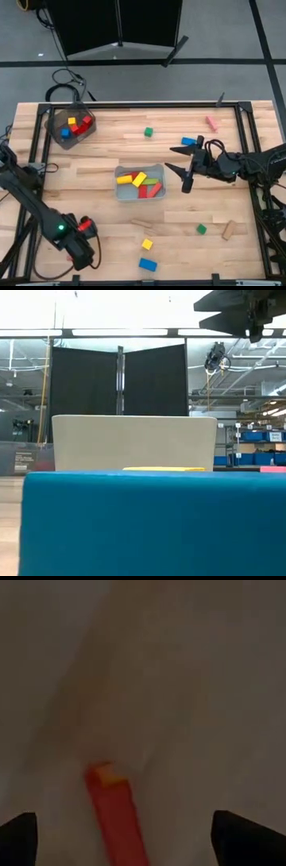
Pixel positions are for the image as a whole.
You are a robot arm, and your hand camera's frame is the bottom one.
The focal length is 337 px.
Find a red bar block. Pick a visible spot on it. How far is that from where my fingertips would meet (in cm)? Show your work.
Where the fingertips would meet: pixel (126, 825), depth ≈ 11.0 cm
Red bar block: pixel (125, 855), depth ≈ 12.3 cm
Ahead = object depth - fingertip depth = 12.3 - 11.0 = 1.3 cm
Right of the fingertips ≈ 0.1 cm
Down from the fingertips ≈ 1.3 cm
Total distance = √(ahead² + right² + down²) = √(1.3² + 0.1² + 1.3²) = 1.8 cm
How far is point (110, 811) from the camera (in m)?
0.12
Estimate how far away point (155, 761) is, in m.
0.14
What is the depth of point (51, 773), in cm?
13.3
